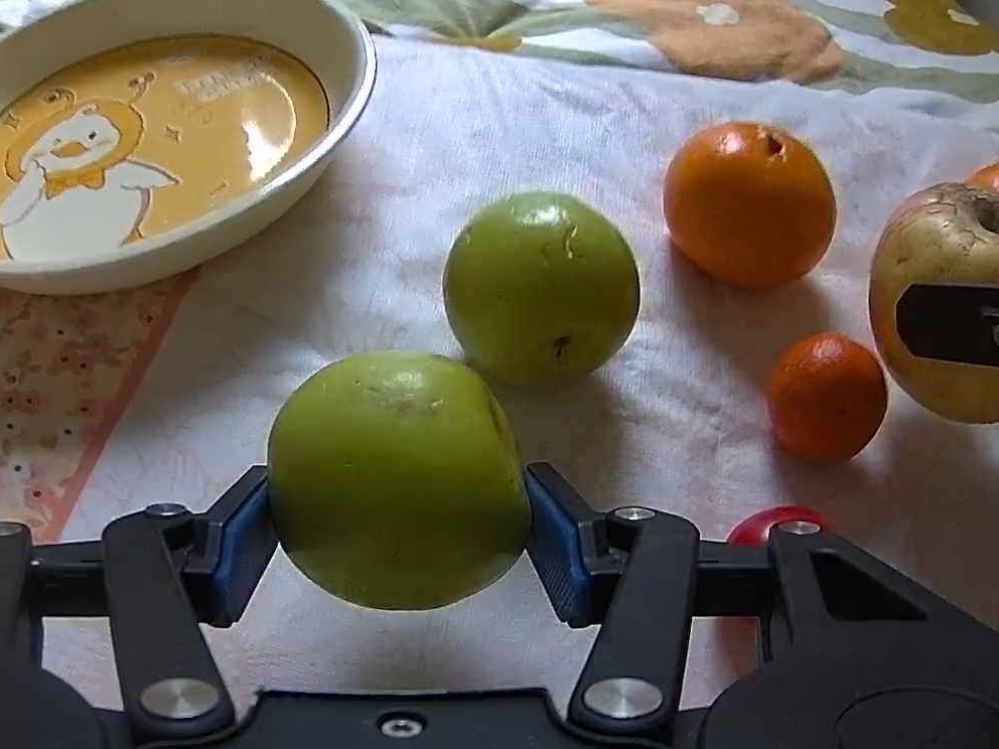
Which is farther from the spot the photo was taken from, the small green fruit at (543, 282) or the dish at (151, 123)?
Answer:
the dish
Tell me the width of the small green fruit at (543, 282) in the real world. (Unit: metres) No need to be exact.
Answer:
~0.05 m
distance the dish at (151, 123) and the cream bowl at (291, 18)
(Unit: metres) No need to be exact.
Answer:
~0.08 m
